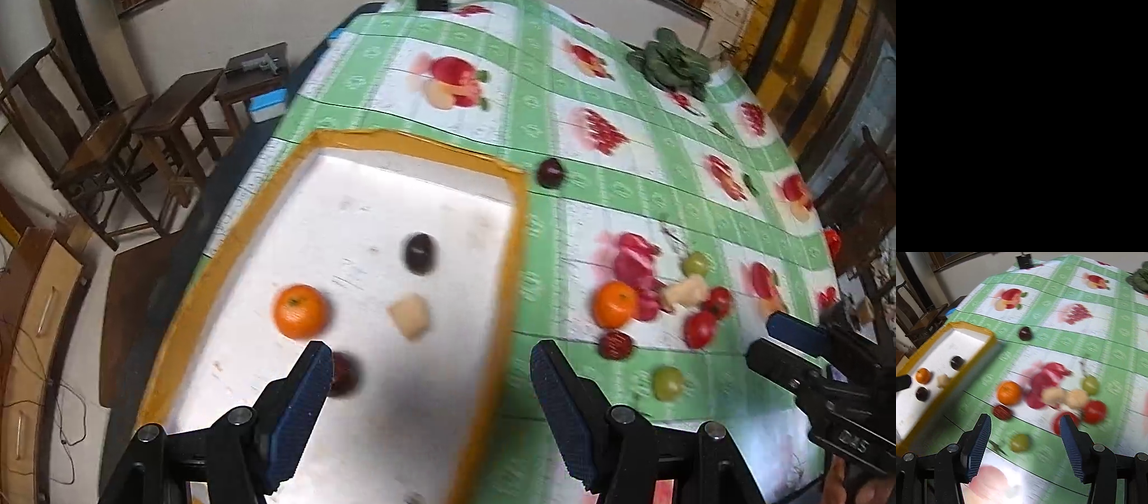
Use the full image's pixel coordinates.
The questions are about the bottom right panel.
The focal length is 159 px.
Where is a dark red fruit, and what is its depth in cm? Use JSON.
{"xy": [1002, 411], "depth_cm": 21.3}
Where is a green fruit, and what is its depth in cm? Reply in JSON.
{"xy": [1019, 442], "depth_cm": 18.0}
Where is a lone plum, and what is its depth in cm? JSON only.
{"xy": [1026, 333], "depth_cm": 30.0}
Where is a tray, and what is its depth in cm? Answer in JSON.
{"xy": [969, 367], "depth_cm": 25.5}
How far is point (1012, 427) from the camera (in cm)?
21.3
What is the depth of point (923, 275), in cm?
126.6
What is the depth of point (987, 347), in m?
0.276
